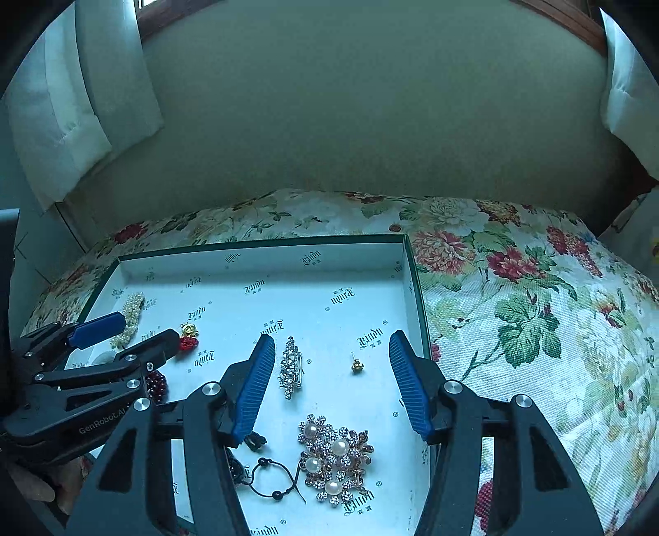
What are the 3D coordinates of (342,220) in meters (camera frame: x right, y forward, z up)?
(0.011, 0.272, 0.061)

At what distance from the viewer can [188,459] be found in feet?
0.143

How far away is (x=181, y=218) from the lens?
371mm

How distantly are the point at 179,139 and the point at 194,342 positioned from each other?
1.176ft

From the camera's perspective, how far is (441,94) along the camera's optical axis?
0.267m

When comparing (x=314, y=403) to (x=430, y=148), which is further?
(x=430, y=148)

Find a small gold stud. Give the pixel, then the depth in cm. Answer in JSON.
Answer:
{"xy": [356, 365], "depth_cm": 15.2}

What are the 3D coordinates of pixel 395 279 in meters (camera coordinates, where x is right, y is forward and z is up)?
(0.051, 0.200, -0.003)

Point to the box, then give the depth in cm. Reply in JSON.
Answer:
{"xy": [264, 243], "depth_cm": 20.2}

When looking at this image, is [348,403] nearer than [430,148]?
Yes

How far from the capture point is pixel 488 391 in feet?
0.422

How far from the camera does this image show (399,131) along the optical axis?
320 millimetres

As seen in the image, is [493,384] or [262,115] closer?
[493,384]

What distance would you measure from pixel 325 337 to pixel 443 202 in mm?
249

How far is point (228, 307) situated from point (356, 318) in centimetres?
10.7

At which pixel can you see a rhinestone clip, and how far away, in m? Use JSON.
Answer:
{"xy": [290, 367], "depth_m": 0.154}

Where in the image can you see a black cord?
(272, 478)

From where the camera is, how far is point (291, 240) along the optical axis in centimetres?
19.9

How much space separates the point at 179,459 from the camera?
113mm

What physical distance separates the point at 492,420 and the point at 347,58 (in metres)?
0.391

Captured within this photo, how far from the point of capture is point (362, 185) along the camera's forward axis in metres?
0.387

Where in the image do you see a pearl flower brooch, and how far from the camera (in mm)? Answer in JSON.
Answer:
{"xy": [336, 458], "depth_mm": 106}
